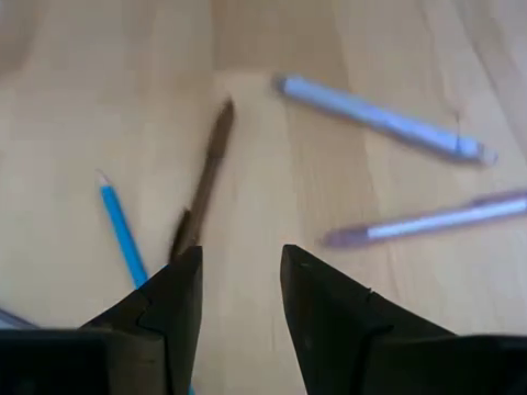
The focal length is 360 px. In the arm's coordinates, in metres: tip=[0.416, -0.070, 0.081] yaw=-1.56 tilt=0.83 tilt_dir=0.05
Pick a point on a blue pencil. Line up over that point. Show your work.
Blue pencil: at (121, 230)
Spot straight below the gripper: (238, 314)
Offset right in the image ≈ -0.066 m
Offset up in the image ≈ 0.047 m
Image right, in the arm's axes = (cos(yaw), sin(yaw)) = (cos(-1.56), sin(-1.56)) = (0.011, -1.000)
Image up, in the arm's axes = (-sin(yaw), cos(yaw)) = (1.000, 0.011)
Move = offset right × image right + offset up × image up = -0.066 × (0.011, -1.000) + 0.047 × (1.000, 0.011) = (0.046, 0.067) m
New position = tip + move = (0.416, -0.070) + (0.046, 0.067) = (0.462, -0.003) m
Length of the move = √(0.046² + 0.067²) = 0.081 m
Lined up before the move (within 0.02 m)? 0.081 ≥ 0.02, so no
